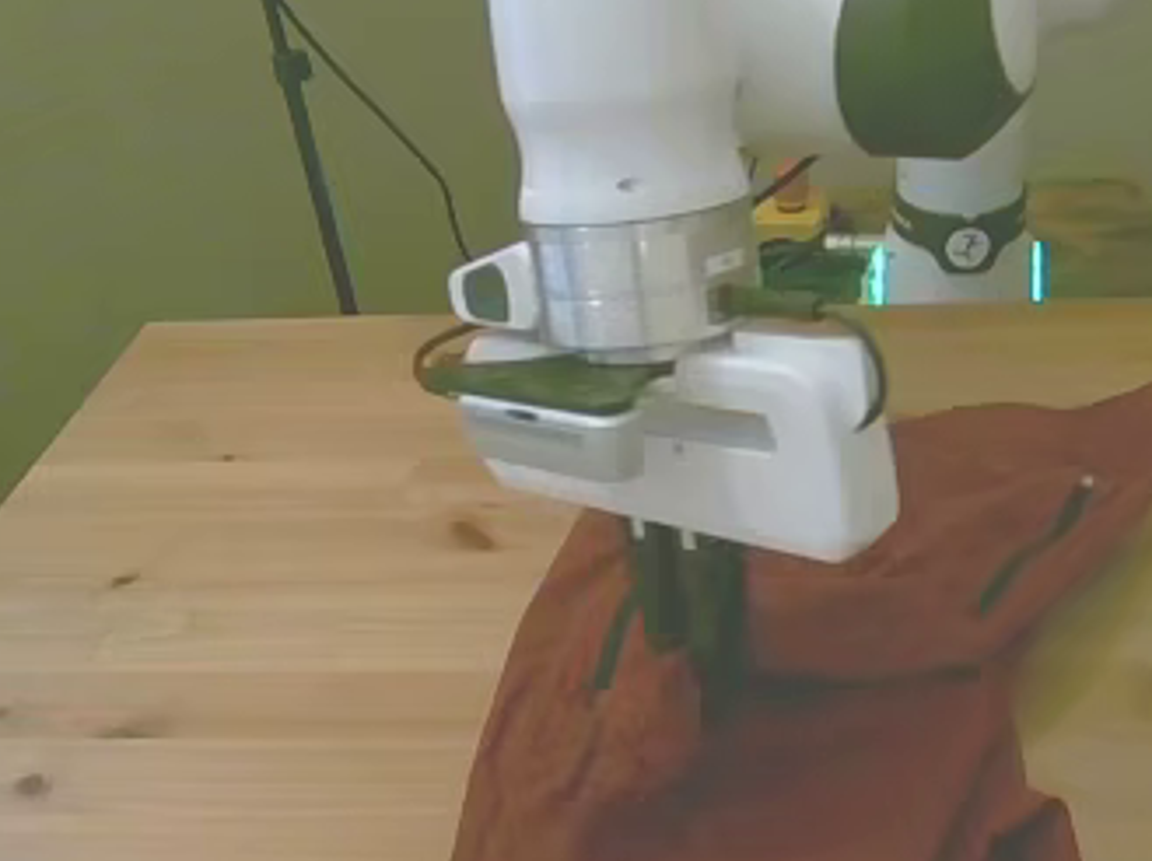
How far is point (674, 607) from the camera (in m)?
0.561
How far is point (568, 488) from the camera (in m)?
0.571
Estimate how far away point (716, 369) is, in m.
0.494
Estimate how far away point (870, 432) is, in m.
0.484
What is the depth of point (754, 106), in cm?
53.4
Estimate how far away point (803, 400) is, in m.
0.472
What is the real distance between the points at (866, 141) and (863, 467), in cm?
13.2
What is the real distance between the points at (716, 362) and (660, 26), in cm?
11.7
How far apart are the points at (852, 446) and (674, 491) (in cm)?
8.5
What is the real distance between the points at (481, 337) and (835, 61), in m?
0.182
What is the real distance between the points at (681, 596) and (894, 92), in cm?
21.4
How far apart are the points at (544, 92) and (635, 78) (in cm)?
3.3
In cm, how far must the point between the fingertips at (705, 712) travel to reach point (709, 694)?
2.0
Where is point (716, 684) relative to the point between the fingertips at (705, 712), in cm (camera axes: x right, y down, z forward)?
0.5, -1.5, -1.5
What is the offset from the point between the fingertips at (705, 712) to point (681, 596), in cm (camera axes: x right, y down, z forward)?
-0.9, -5.3, -3.0
